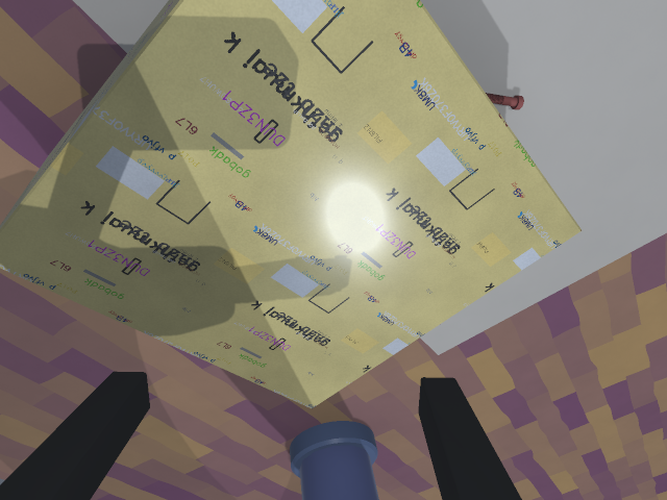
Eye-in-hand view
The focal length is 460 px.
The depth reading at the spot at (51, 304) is 30.6 centimeters.
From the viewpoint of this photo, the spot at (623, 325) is 42.2 centimeters away.
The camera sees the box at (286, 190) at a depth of 17.6 centimeters.
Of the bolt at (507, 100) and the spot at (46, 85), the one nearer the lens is the spot at (46, 85).
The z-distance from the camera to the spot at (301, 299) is 21.5 centimeters.
